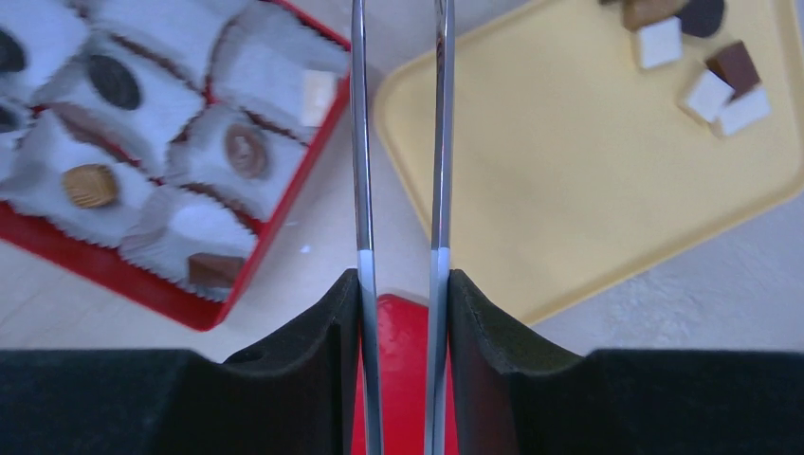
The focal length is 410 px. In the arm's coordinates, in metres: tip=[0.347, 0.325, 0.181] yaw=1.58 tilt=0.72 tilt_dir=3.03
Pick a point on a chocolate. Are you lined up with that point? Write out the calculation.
Chocolate: pixel (213, 269)
Where the gripper would land if lowered vertically: (384, 214)
Offset right in the image ≈ -0.122 m
Offset up in the image ≈ -0.035 m
Image right, in the arm's axes = (cos(yaw), sin(yaw)) = (cos(1.58), sin(1.58)) = (-0.009, 1.000)
Image up, in the arm's axes = (-sin(yaw), cos(yaw)) = (-1.000, -0.009)
Move = offset right × image right + offset up × image up = -0.122 × (-0.009, 1.000) + (-0.035) × (-1.000, -0.009) = (0.036, -0.122) m
Target = tip + move = (0.347, 0.325) + (0.036, -0.122) = (0.383, 0.203) m
Distance to move = √(0.036² + (-0.122)²) = 0.127 m
Lined up (within 0.02 m)? 0.127 ≥ 0.02, so no
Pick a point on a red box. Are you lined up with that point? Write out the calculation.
Red box: pixel (93, 261)
Where the gripper would land if lowered vertically: (384, 214)
Offset right in the image ≈ -0.191 m
Offset up in the image ≈ -0.023 m
Image right, in the arm's axes = (cos(yaw), sin(yaw)) = (cos(1.58), sin(1.58)) = (-0.009, 1.000)
Image up, in the arm's axes = (-sin(yaw), cos(yaw)) = (-1.000, -0.009)
Move = offset right × image right + offset up × image up = -0.191 × (-0.009, 1.000) + (-0.023) × (-1.000, -0.009) = (0.025, -0.191) m
Target = tip + move = (0.347, 0.325) + (0.025, -0.191) = (0.372, 0.134) m
Distance to move = √(0.025² + (-0.191)²) = 0.193 m
Lined up (within 0.02 m)? 0.193 ≥ 0.02, so no
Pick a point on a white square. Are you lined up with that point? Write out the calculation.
White square: pixel (657, 38)
Where the gripper would land if lowered vertically: (384, 214)
Offset right in the image ≈ 0.188 m
Offset up in the image ≈ 0.123 m
Image right, in the arm's axes = (cos(yaw), sin(yaw)) = (cos(1.58), sin(1.58)) = (-0.009, 1.000)
Image up, in the arm's axes = (-sin(yaw), cos(yaw)) = (-1.000, -0.009)
Move = offset right × image right + offset up × image up = 0.188 × (-0.009, 1.000) + 0.123 × (-1.000, -0.009) = (-0.125, 0.187) m
Target = tip + move = (0.347, 0.325) + (-0.125, 0.187) = (0.222, 0.512) m
Distance to move = √((-0.125)² + 0.187²) = 0.225 m
Lined up (within 0.02 m)? 0.225 ≥ 0.02, so no
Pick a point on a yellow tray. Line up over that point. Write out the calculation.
Yellow tray: pixel (601, 184)
Where the gripper would land if lowered vertically: (384, 214)
Offset right in the image ≈ 0.168 m
Offset up in the image ≈ 0.021 m
Image right, in the arm's axes = (cos(yaw), sin(yaw)) = (cos(1.58), sin(1.58)) = (-0.009, 1.000)
Image up, in the arm's axes = (-sin(yaw), cos(yaw)) = (-1.000, -0.009)
Move = offset right × image right + offset up × image up = 0.168 × (-0.009, 1.000) + 0.021 × (-1.000, -0.009) = (-0.023, 0.168) m
Target = tip + move = (0.347, 0.325) + (-0.023, 0.168) = (0.324, 0.493) m
Distance to move = √((-0.023)² + 0.168²) = 0.170 m
Lined up to begin with (within 0.02 m)? 0.170 ≥ 0.02, so no
